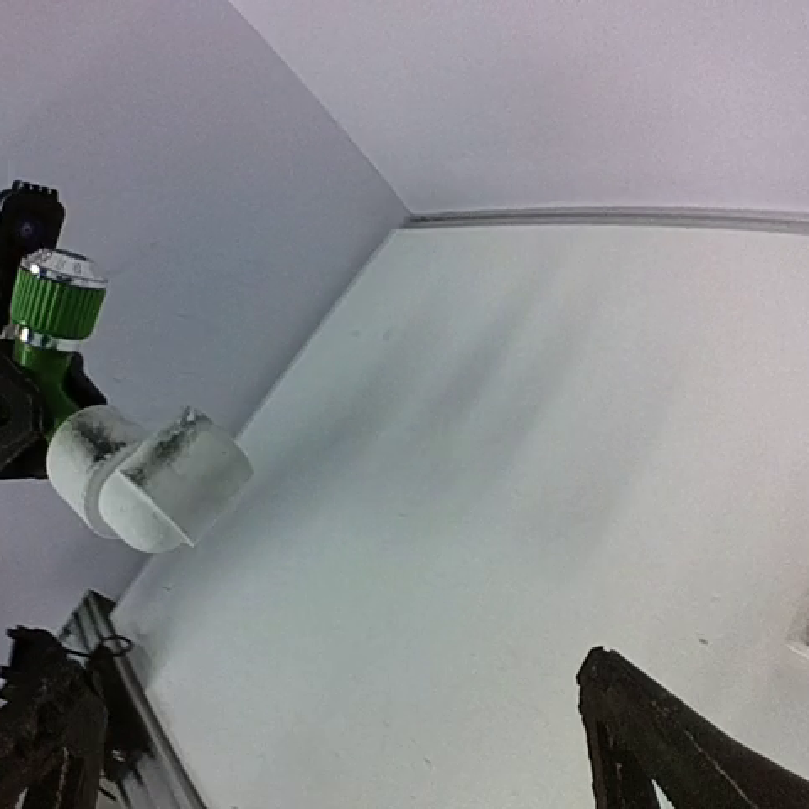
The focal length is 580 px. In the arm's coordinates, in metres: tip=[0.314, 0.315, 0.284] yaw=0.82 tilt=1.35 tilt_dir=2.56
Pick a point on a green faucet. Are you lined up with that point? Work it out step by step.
Green faucet: at (56, 300)
Going straight down, the gripper lands at: (643, 789)
Offset right in the picture ≈ -0.101 m
Offset up in the picture ≈ 0.155 m
Picture right, in the arm's axes = (cos(yaw), sin(yaw)) = (cos(0.82), sin(0.82)) = (0.682, 0.731)
Picture up, in the arm's axes = (-sin(yaw), cos(yaw)) = (-0.731, 0.682)
Move = offset right × picture right + offset up × picture up = -0.101 × (0.682, 0.731) + 0.155 × (-0.731, 0.682) = (-0.182, 0.032) m
New position = tip + move = (0.314, 0.315) + (-0.182, 0.032) = (0.132, 0.347) m
Length of the move = √((-0.182)² + 0.032²) = 0.185 m
Lined up (within 0.02 m)? 0.185 ≥ 0.02, so no
